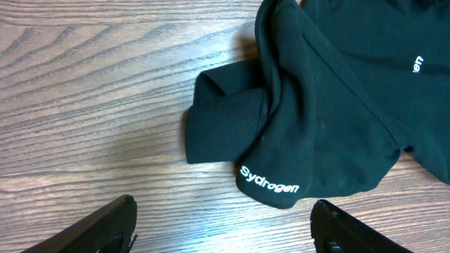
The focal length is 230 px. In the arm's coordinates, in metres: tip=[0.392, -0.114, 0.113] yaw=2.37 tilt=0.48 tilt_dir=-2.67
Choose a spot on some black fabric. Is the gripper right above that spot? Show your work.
Black fabric: pixel (311, 112)
Spot straight below the gripper: (205, 165)
Gap right in the image ≈ 0.069 m
Gap up in the image ≈ 0.044 m
Image right, in the arm's axes = (cos(yaw), sin(yaw)) = (cos(2.37), sin(2.37)) = (-0.717, 0.697)
Image up, in the arm's axes = (-sin(yaw), cos(yaw)) = (-0.697, -0.717)
Move = gap right * image right + gap up * image up = 0.069 * (-0.717, 0.697) + 0.044 * (-0.697, -0.717) = (-0.080, 0.017) m
New position = tip + move = (0.392, -0.114) + (-0.080, 0.017) = (0.312, -0.097) m
Length of the move = sqrt((-0.080)^2 + 0.017^2) = 0.082 m
Lined up (within 0.02 m)? 0.082 >= 0.02, so no
